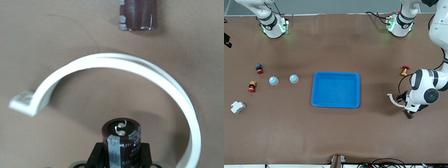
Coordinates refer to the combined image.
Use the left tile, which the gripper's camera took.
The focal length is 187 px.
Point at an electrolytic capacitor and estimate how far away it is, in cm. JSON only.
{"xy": [122, 147], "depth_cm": 13.0}
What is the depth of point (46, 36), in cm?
16.7
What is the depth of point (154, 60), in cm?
16.0
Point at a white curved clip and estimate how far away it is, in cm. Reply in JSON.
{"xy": [122, 63], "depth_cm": 14.2}
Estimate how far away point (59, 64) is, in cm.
17.5
